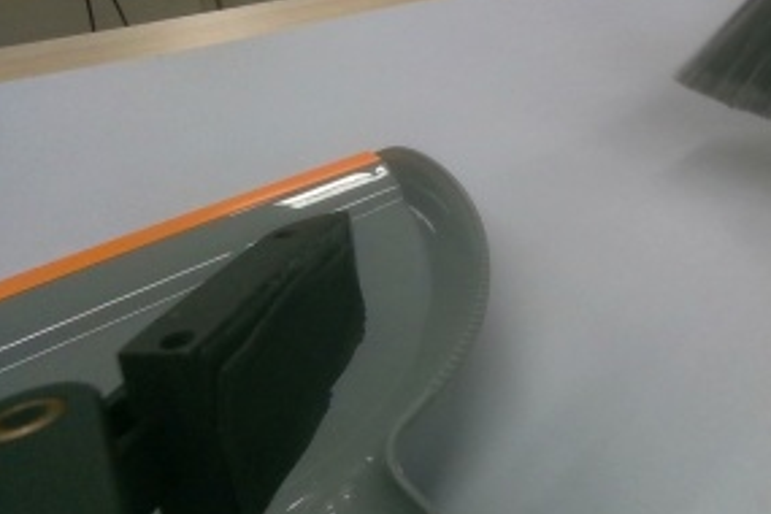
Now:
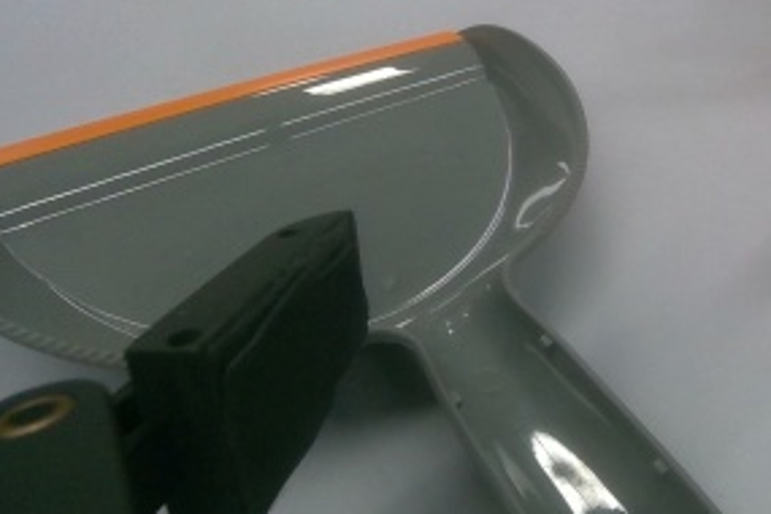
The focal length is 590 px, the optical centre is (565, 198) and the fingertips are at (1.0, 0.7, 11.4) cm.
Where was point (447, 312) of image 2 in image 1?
[327, 494]
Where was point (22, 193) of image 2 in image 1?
out of view
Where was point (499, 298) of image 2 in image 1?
[380, 478]
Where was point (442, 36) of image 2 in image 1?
[361, 157]
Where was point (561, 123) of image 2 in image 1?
[467, 249]
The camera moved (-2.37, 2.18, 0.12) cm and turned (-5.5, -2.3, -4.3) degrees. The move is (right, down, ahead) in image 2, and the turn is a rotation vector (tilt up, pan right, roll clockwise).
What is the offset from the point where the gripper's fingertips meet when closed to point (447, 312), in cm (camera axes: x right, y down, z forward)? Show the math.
Match in image 1: (327, 494)
Lens distortion: small
Without the rotation = (327, 494) rotated by (5.5, 2.3, 4.3) degrees = (345, 406)
Parallax in x = 345 - 447 = -102 px
Pixels from centre = 345 - 565 = -220 px
Depth = (focal length · move right - pixels from centre · move ahead) / parallax = (590 · (-2.37) - (-220) · 0.12) / (-102) = (-1398.3 - (-26.4)) / (-102) = -1371.9 / (-102) = 13.5 cm
Right of the camera = (x - centre x) · depth / focal length = (447 - 565) · 13.5 / 590 = -2.7 cm
Down from the camera = (y - centre y) · depth / focal length = (312 - 198) · 13.5 / 590 = 2.6 cm
From the fingertips = (right, down, depth) - fingertips = (-2.7, 2.6, 13.5) - (1.0, 0.7, 11.4) = (-3.7, 1.9, 2.1) cm
Between the fingers? no
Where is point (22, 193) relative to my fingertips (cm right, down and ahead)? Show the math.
Match in image 1: out of view, so can't triangulate
Depth ≈ 17.4 cm
Right of the camera ≈ -16.2 cm
Down from the camera ≈ -0.1 cm
From the fingertips = (right, down, depth) - fingertips = (-16.2, -0.1, 17.4) - (1.0, 0.7, 11.4) = (-17.2, -0.8, 6.0) cm
Between the fingers? no
